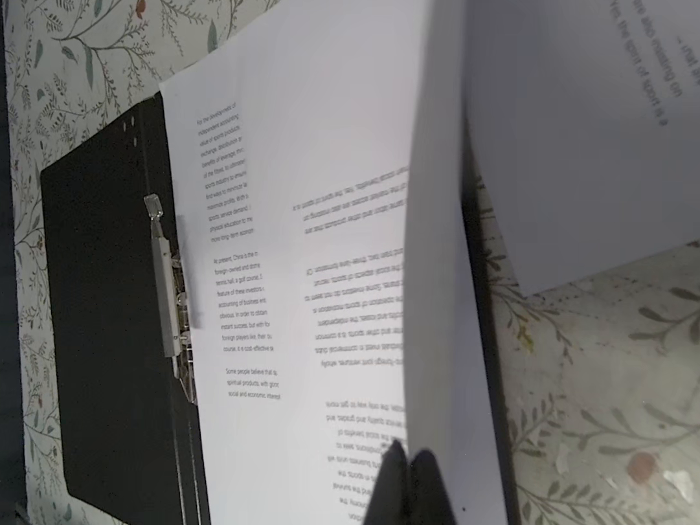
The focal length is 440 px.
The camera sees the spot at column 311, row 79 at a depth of 0.220 m.
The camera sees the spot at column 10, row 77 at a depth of 0.548 m.
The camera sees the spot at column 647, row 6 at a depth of 0.120 m.
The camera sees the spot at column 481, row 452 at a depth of 0.172 m.
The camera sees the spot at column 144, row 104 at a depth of 0.334 m.
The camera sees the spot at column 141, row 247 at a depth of 0.352 m.
